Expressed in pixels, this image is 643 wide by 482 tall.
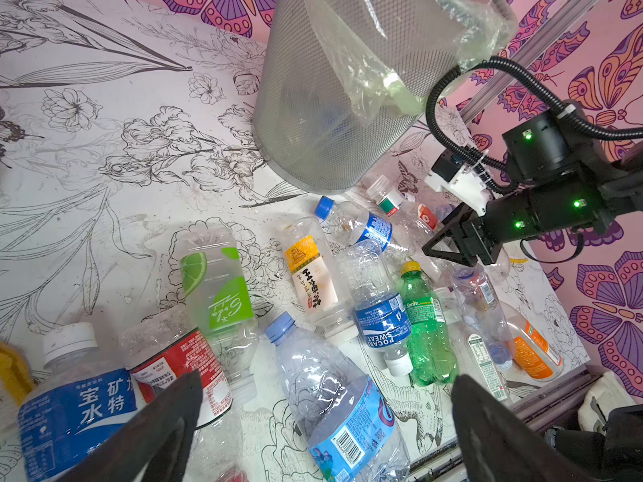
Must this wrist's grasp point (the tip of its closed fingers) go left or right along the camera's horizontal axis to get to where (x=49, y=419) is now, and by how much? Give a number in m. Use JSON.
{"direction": "left", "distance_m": 0.178}

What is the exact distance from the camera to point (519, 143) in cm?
29.4

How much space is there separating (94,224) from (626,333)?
953 millimetres

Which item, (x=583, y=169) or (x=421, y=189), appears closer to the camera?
(x=583, y=169)

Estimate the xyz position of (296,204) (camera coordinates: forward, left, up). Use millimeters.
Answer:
(419, 38, 54)

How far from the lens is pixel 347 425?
0.893 ft

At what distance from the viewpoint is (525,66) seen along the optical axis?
0.724 meters

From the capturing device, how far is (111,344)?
10.22 inches

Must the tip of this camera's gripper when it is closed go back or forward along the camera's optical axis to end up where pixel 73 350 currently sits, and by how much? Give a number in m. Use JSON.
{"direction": "forward", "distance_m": 0.117}

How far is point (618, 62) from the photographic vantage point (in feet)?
1.863

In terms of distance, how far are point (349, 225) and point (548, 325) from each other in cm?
50.6

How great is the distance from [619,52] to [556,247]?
0.418 metres

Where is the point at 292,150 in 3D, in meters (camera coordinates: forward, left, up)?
(0.380, 0.041, 0.121)

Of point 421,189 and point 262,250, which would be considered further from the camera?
point 421,189

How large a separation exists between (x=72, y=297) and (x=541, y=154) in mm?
492

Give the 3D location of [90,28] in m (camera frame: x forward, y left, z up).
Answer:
(0.394, 0.334, 0.290)

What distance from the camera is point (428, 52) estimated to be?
0.227 meters

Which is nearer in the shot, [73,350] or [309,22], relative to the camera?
[73,350]

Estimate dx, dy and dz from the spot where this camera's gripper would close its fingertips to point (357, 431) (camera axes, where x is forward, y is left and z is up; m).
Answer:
(0.181, -0.035, -0.132)

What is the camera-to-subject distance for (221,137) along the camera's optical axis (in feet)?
1.351

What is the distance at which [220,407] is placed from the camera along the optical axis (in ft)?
0.700

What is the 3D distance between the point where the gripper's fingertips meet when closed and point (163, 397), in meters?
0.051

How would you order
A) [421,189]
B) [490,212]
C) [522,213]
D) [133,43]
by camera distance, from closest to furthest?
[522,213]
[490,212]
[133,43]
[421,189]

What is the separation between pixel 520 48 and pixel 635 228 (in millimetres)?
501

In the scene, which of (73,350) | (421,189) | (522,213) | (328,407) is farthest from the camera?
(421,189)

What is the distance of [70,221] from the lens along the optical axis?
0.286 m

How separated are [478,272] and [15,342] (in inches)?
20.24
